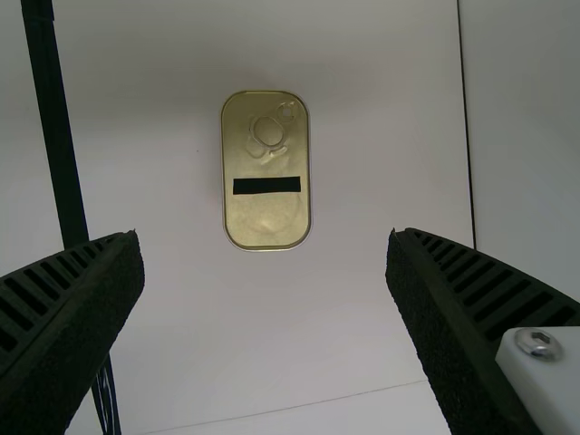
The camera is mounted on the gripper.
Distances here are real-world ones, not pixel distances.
Euclidean the spot at (x=428, y=322)–the spot at (x=173, y=348) = 23.8 centimeters
the spot at (x=278, y=118) camera range = 22.6 centimeters
the spot at (x=173, y=348) camera range = 27.3 centimeters
Euclidean the spot at (x=538, y=108)–the spot at (x=278, y=118) = 16.6 centimeters
the spot at (x=46, y=392) range from camera = 6.5 centimeters
d(the spot at (x=46, y=392), the spot at (x=21, y=410)) = 0.5 centimeters
closer one (the spot at (x=428, y=322), the spot at (x=538, y=108)) = the spot at (x=428, y=322)
